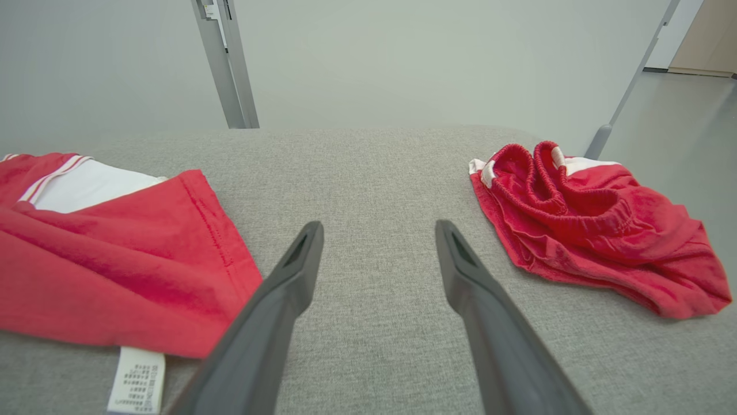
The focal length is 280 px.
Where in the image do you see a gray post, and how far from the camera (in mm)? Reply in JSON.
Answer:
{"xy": [223, 65], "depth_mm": 605}

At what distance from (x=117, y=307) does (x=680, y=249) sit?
355 millimetres

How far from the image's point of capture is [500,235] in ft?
0.731

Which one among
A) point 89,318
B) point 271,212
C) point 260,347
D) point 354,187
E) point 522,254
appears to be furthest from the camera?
point 354,187

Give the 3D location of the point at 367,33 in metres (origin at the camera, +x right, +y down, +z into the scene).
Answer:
(-0.002, -0.357, 0.588)

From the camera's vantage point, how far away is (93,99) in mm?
612

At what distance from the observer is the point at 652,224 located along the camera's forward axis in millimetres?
192

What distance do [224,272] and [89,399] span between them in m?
0.087

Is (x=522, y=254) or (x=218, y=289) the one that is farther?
(x=522, y=254)

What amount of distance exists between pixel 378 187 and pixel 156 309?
190 mm

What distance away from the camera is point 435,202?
0.849ft

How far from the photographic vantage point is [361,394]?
0.141 meters

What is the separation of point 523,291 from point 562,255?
3.5 centimetres

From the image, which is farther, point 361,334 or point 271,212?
point 271,212

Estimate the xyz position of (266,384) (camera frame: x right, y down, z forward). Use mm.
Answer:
(-22, 39, 61)

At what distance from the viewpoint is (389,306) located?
0.177 m

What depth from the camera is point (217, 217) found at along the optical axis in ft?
0.691

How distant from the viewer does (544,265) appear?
0.191 metres
